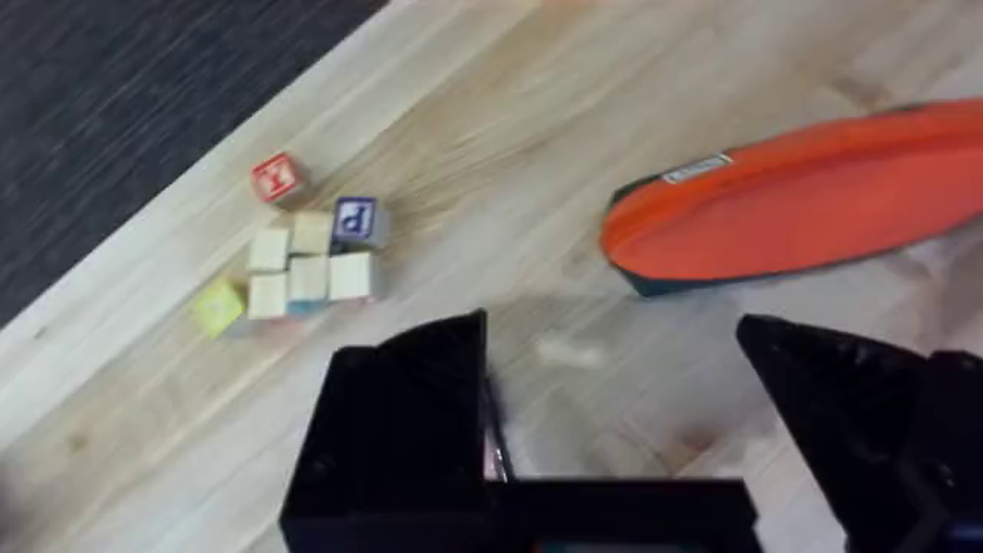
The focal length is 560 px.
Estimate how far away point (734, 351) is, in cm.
35.6
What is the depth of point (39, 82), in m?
1.580
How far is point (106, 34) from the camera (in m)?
1.574
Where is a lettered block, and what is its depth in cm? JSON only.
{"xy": [360, 214], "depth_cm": 38.8}
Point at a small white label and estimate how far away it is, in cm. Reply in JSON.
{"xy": [704, 166], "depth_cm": 30.0}
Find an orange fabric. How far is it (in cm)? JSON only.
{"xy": [840, 191], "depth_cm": 29.1}
